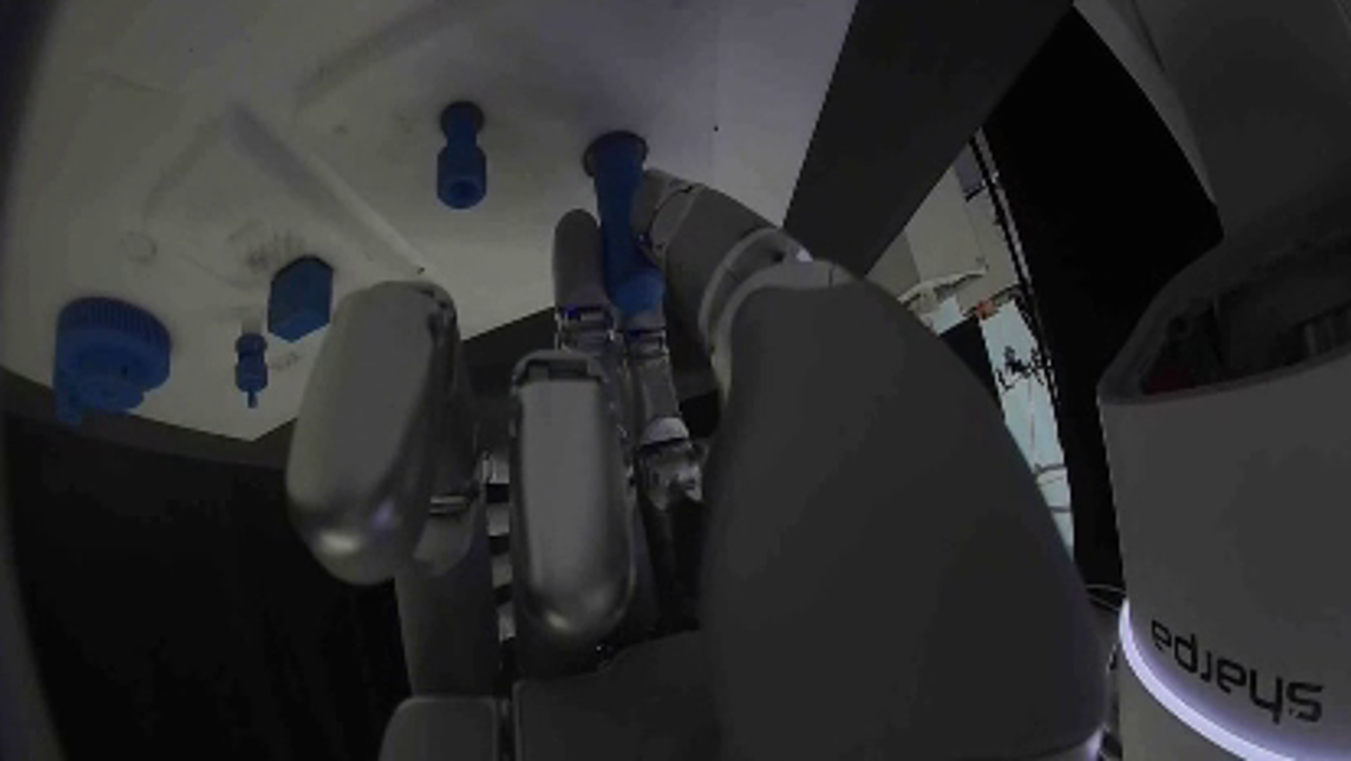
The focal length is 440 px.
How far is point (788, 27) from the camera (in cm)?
11.9
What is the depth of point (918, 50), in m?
0.145
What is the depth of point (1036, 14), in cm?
13.6
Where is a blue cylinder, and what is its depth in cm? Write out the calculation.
Position in the image: (461, 164)
Edges: (461, 102), (461, 207)
Apparent size = 207 - 102 = 105 px
Physical size ≈ 2.3 cm
Distance from the camera = focal length * physical size / apparent size = 440 * 2.3 / 105 = 9.6 cm
